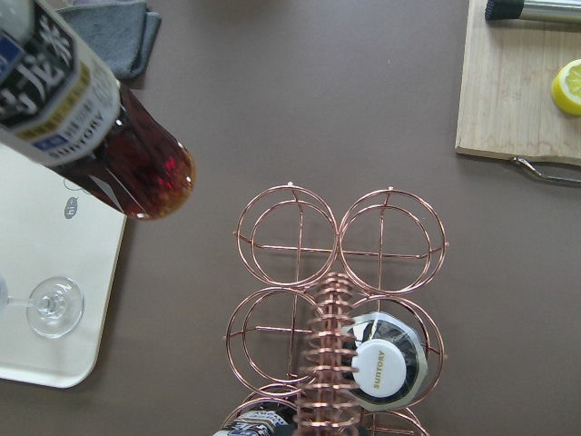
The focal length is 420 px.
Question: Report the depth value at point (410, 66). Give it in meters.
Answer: 0.519 m.

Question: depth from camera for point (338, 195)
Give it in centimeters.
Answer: 49.0 cm.

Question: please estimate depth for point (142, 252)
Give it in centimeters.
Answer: 49.8 cm.

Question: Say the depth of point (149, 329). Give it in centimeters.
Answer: 47.5 cm.

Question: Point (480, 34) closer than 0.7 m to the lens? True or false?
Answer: True.

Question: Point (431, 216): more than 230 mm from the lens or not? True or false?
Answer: True.

